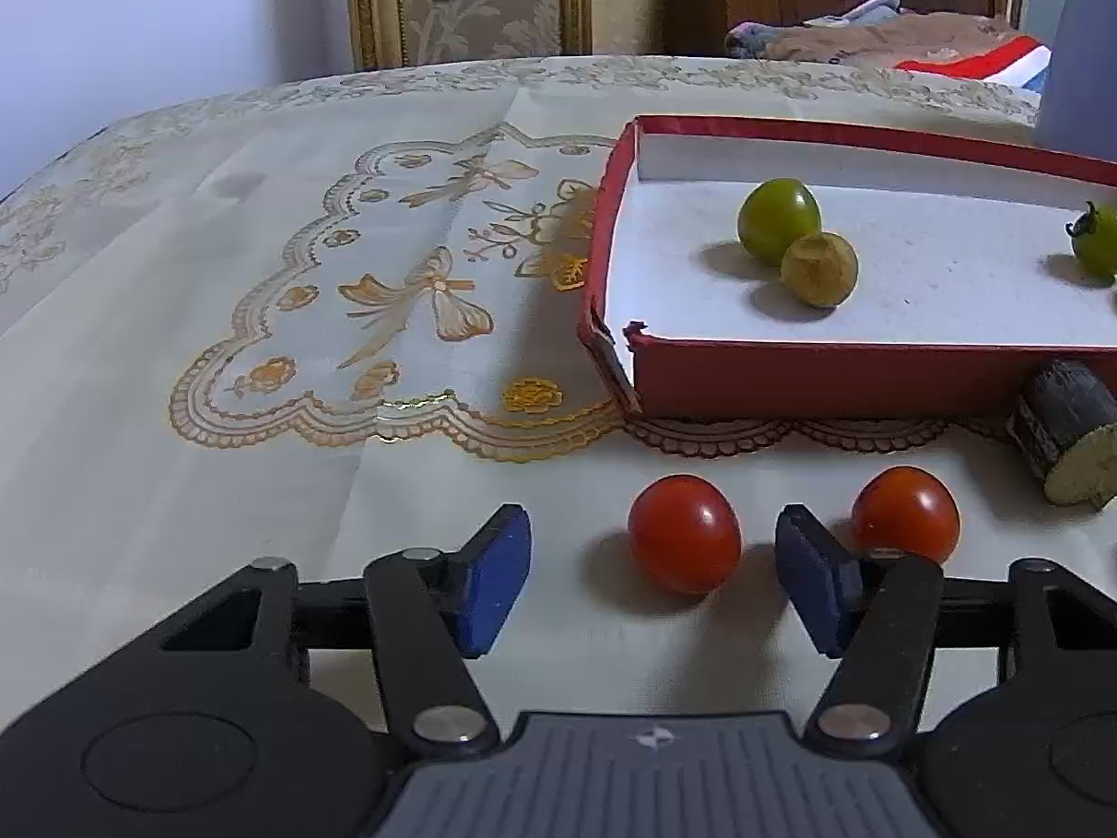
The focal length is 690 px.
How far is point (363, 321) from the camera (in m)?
0.24
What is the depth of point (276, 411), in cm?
20.0
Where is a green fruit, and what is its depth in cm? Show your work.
Pixel: (780, 209)
Endpoints: (743, 246), (808, 190)
Size in the image = √((808 - 743)² + (246 - 190)²) = 86 px
Real size ≈ 3.4 cm
Distance from the camera = focal length × real size / size in the image = 690 × 3.4 / 86 = 27.3 cm
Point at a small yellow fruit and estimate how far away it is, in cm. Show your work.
Pixel: (821, 268)
Endpoints: (793, 242), (849, 294)
Size in the image = √((849 - 793)² + (294 - 242)²) = 76 px
Real size ≈ 2.8 cm
Distance from the camera = focal length × real size / size in the image = 690 × 2.8 / 76 = 25.4 cm
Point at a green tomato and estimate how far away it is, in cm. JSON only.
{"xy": [1102, 239], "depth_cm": 26.9}
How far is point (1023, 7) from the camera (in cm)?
291.4
